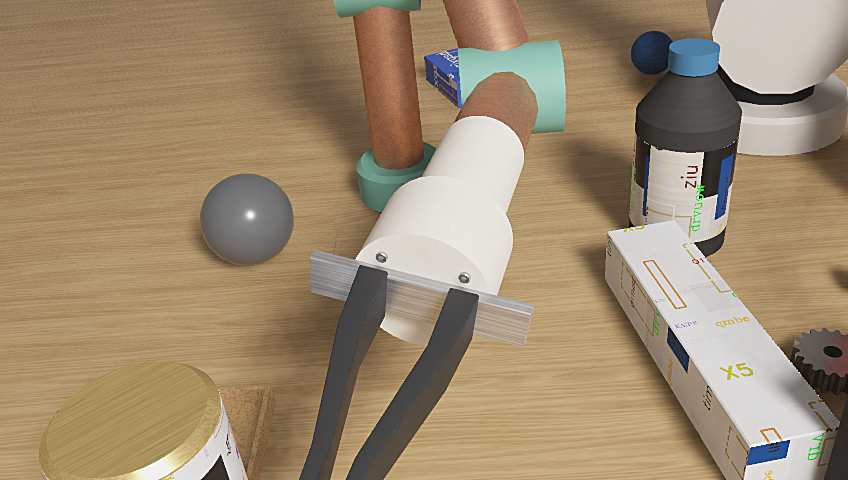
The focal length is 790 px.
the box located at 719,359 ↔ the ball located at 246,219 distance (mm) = 314
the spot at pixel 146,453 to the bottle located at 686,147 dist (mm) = 364
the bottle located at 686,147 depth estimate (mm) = 494
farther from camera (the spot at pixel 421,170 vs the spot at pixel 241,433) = spot at pixel 421,170
